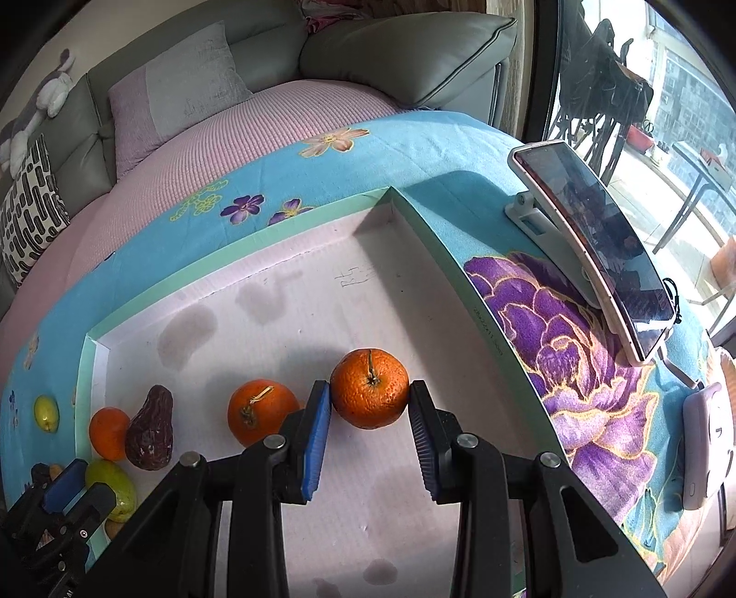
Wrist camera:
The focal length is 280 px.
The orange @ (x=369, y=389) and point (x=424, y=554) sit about 9 cm from each other.
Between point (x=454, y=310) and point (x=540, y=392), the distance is 7 cm.
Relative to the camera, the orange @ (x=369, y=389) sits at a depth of 11 cm.
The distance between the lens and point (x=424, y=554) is 9 cm.
